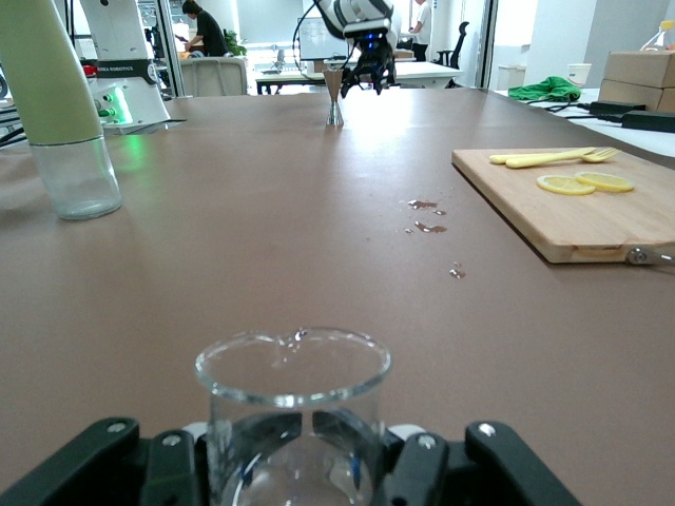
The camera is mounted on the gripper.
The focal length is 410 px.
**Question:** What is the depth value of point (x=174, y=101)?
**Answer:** 56.9in.

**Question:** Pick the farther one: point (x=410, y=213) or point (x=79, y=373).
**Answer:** Point (x=410, y=213).

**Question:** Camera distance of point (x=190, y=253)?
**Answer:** 14.4in.

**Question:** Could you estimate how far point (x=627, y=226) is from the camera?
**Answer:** 13.6in.

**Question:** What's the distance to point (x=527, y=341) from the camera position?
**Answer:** 9.7in.

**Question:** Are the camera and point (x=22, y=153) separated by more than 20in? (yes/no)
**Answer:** Yes.

